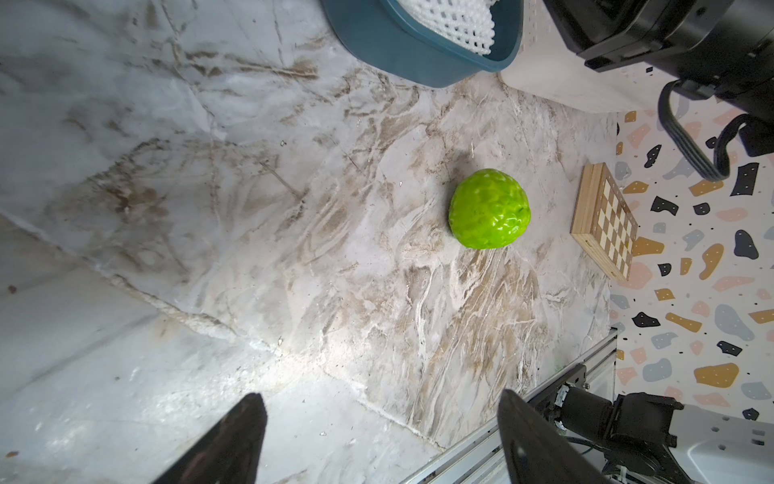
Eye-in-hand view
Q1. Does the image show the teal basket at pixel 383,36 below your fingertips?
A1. no

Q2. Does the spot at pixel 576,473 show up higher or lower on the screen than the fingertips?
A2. lower

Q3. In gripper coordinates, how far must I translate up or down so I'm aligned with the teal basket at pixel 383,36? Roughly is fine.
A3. up: 13 centimeters

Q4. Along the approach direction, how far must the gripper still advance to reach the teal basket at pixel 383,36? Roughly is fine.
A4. about 15 centimeters

